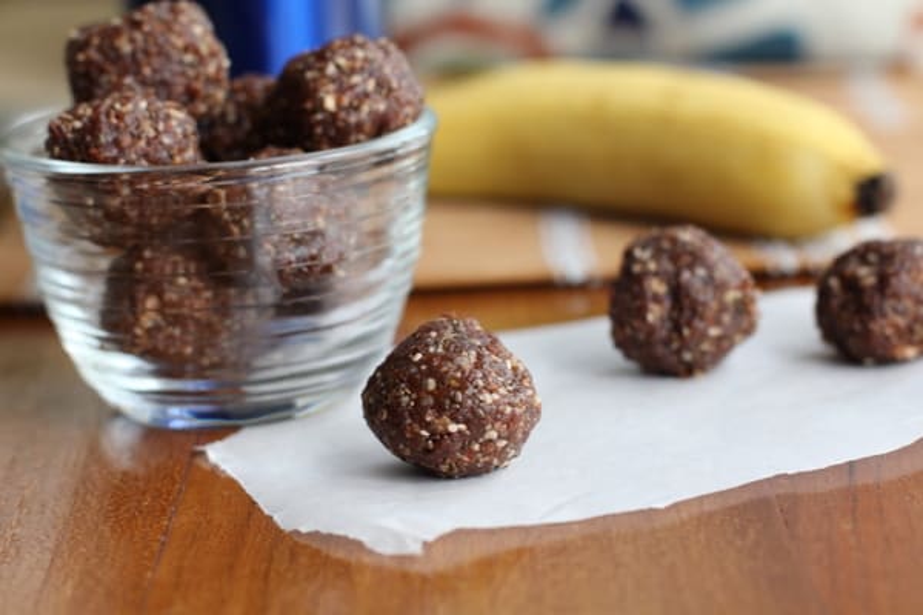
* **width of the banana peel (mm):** 43
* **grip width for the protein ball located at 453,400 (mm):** 36
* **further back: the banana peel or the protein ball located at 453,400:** banana peel
